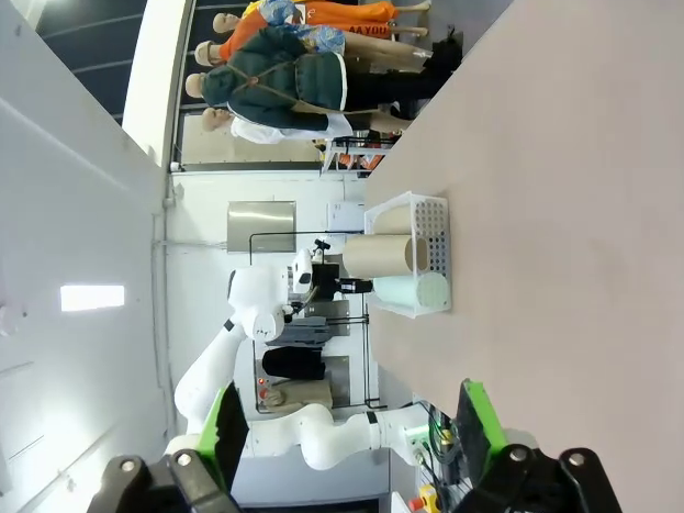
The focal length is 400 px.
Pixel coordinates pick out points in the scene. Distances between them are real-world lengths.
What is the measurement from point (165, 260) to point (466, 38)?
353.6cm

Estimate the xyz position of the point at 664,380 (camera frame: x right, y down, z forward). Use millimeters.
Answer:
(263, 98, 237)

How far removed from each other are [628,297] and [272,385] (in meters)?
4.215

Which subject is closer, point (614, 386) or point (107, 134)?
point (614, 386)

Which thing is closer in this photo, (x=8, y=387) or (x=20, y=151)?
(x=8, y=387)

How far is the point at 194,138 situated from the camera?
14.081 ft

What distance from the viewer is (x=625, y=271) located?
29.2cm

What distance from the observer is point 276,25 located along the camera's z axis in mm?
1989

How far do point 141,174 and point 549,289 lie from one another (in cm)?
365.3

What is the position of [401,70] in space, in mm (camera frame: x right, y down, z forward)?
(377, -1191, 2358)

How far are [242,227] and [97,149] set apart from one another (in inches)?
78.53

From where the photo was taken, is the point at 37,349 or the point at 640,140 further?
the point at 37,349

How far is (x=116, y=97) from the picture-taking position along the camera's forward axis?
3.795m

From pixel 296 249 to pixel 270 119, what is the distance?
7.779ft

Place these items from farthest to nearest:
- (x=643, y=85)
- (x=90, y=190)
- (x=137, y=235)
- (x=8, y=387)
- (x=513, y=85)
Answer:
(x=137, y=235)
(x=90, y=190)
(x=8, y=387)
(x=513, y=85)
(x=643, y=85)

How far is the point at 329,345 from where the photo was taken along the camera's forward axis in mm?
4324

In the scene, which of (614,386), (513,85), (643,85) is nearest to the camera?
(643,85)

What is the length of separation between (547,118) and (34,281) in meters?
2.227

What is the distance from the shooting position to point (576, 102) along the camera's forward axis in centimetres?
34.0

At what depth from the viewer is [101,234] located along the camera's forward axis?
8.250 feet

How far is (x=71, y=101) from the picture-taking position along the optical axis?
194.5 centimetres

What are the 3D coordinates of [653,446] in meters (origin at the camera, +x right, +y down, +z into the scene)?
(0.264, 0.157, 0.235)

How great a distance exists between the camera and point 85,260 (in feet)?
7.359
